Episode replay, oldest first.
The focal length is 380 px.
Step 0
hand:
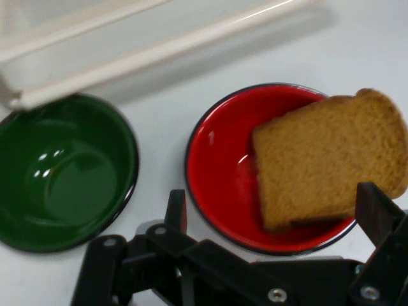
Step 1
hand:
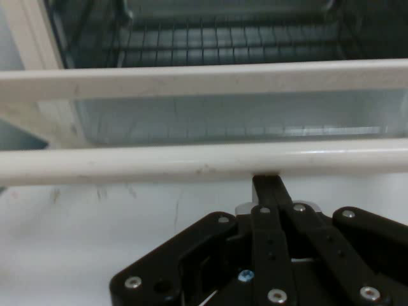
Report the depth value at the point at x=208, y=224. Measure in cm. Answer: approx. 14 cm
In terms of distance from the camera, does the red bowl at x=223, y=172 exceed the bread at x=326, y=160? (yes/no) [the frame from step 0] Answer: yes
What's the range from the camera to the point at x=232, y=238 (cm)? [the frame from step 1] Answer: approx. 13 cm
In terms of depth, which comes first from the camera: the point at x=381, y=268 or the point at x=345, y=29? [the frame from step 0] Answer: the point at x=381, y=268
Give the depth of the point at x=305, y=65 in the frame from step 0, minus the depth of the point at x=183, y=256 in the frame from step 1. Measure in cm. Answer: 31 cm
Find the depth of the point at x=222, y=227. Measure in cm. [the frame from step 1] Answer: approx. 13 cm
